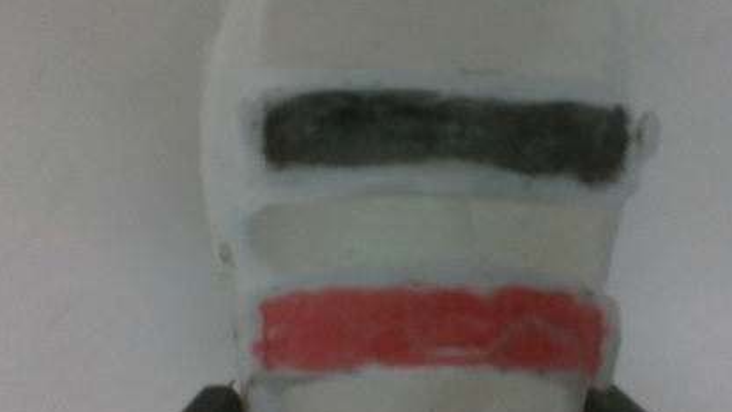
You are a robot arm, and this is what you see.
### Is it the case that the spot at pixel column 488, row 121 is closer to the camera than the spot at pixel column 190, row 329? Answer in JSON.
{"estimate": true}

### What's the depth of the spot at pixel column 389, row 306 in this frame in millimeters? Answer in JSON.
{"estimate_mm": 97}

### the depth at the spot at pixel column 266, row 315 in millimeters? Answer in JSON.
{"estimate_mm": 99}

### Checking: how far is the spot at pixel column 439, row 326 from my camera right now in millimeters? Answer in JSON.
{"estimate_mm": 96}

### the camera and the shoe at column 423, row 264 less than 210 mm apart? Answer in JSON.
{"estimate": true}

### Distance from the shoe at column 423, row 264 to the spot at pixel column 458, row 260 in millimeters? Answer in JSON.
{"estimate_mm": 5}

### how far between the spot at pixel column 190, row 329 and the spot at pixel column 488, row 121
(Unit: millimeters) Answer in JSON.
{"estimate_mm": 84}

